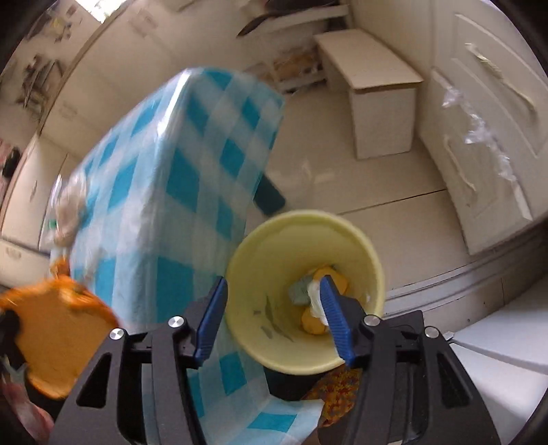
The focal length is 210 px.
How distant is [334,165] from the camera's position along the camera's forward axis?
1.877 feet

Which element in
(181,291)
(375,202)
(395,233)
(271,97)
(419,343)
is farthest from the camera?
(375,202)

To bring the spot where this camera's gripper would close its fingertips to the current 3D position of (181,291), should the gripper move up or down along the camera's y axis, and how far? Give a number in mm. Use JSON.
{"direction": "down", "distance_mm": 21}

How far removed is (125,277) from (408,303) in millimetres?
525

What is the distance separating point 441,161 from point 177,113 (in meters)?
0.513

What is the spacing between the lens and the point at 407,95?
334 millimetres

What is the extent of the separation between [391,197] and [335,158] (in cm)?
19.8

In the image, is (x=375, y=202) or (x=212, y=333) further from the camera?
(x=375, y=202)

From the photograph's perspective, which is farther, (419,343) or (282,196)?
(282,196)

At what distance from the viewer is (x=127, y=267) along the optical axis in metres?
0.133

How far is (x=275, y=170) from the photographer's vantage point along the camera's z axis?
636mm

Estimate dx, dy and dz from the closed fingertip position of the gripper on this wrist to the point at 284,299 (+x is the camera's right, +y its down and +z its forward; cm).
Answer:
(2.1, 11.1, 29.9)

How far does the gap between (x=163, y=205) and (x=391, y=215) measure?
0.501 meters

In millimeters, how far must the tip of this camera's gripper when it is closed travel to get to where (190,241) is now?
116

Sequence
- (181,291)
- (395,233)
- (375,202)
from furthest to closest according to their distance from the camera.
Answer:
1. (375,202)
2. (395,233)
3. (181,291)

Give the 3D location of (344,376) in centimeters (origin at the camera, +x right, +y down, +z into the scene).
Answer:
(14.9, 31.3, 35.0)

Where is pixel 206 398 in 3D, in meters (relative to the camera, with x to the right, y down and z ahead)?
(-0.073, 0.183, 0.163)

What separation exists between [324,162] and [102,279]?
1.937 ft

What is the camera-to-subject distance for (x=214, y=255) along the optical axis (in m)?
0.255

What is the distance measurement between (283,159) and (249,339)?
1.748ft

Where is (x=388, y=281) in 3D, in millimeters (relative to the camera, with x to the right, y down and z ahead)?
(269, 124, 435)

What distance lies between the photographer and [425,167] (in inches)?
18.43

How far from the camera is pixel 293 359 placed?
9.72 inches

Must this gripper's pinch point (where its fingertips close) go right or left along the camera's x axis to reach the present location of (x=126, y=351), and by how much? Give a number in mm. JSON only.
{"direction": "left", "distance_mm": 55}

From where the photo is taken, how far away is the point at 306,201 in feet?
1.870

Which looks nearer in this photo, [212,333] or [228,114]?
[212,333]

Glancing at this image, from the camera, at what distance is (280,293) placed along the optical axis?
417mm
